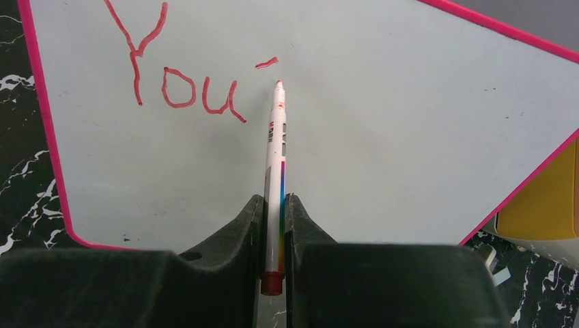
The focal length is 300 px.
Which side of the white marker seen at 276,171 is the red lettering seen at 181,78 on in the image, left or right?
Left
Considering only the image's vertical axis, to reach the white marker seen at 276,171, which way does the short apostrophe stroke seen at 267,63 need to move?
Down
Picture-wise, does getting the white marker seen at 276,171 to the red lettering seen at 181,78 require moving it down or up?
Up
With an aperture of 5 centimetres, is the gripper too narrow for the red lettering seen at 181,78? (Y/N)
N
